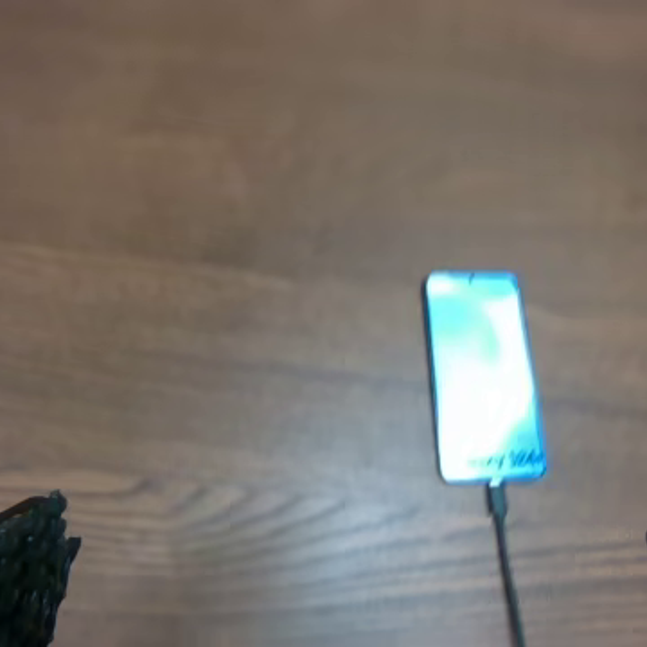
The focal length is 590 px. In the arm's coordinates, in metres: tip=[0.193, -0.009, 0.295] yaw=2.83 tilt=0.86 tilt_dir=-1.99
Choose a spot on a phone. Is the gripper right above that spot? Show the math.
Phone: at (486, 412)
Where the gripper would land: (287, 562)
Gap right in the image ≈ 0.138 m
Gap up in the image ≈ 0.101 m
Image right, in the arm's axes = (cos(yaw), sin(yaw)) = (cos(2.83), sin(2.83)) = (-0.952, 0.307)
Image up, in the arm's axes = (-sin(yaw), cos(yaw)) = (-0.307, -0.952)
Move = gap right * image right + gap up * image up = 0.138 * (-0.952, 0.307) + 0.101 * (-0.307, -0.952) = (-0.162, -0.054) m
New position = tip + move = (0.193, -0.009) + (-0.162, -0.054) = (0.031, -0.063) m
Length of the move = sqrt((-0.162)^2 + (-0.054)^2) = 0.171 m
Lined up (within 0.02 m)? 0.171 >= 0.02, so no
